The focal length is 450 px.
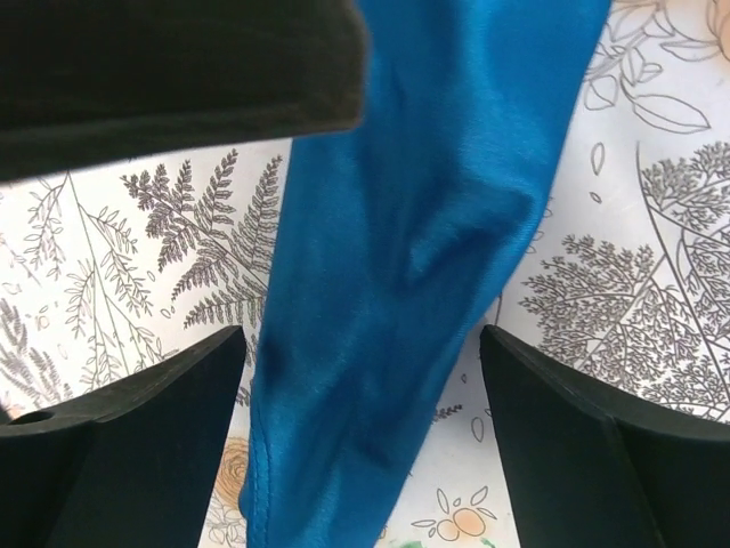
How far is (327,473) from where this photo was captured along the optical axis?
0.470 feet

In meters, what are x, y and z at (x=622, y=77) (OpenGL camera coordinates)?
(0.072, 0.056, -0.124)

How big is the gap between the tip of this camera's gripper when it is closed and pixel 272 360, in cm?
3.2

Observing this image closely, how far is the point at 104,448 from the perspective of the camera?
2.79 inches

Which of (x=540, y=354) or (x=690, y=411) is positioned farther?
(x=690, y=411)

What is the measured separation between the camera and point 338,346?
142 mm

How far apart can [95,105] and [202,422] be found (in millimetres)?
93

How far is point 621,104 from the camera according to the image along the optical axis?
0.411 ft

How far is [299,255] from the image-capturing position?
0.461ft

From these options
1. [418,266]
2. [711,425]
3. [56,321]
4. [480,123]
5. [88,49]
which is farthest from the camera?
[56,321]

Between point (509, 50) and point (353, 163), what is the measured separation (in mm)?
49

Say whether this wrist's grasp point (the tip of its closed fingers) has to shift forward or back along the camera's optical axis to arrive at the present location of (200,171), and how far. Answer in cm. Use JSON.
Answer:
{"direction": "forward", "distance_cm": 2.0}

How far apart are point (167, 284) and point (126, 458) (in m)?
0.120

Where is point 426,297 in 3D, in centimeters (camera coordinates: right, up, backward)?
(1.8, -0.5, -13.3)

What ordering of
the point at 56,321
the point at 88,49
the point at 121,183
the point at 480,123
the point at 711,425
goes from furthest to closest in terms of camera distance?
1. the point at 56,321
2. the point at 121,183
3. the point at 480,123
4. the point at 711,425
5. the point at 88,49

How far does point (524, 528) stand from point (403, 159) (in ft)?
0.324

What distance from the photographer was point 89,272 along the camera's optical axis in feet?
0.646

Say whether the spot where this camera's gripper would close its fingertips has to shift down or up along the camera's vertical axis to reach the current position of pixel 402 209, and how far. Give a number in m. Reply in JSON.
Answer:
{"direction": "up", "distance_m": 0.039}

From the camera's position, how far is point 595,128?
12.8cm

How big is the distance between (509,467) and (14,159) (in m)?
0.125

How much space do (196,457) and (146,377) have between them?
0.083ft

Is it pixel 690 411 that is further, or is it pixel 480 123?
pixel 690 411

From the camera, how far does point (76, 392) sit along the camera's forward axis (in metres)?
0.217

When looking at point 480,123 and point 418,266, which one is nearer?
point 480,123

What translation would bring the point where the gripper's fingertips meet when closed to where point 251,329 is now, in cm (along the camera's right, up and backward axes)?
(-4.4, -0.1, -3.0)

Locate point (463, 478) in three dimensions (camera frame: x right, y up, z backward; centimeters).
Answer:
(3.7, -7.5, -16.8)

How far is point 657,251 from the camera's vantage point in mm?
132
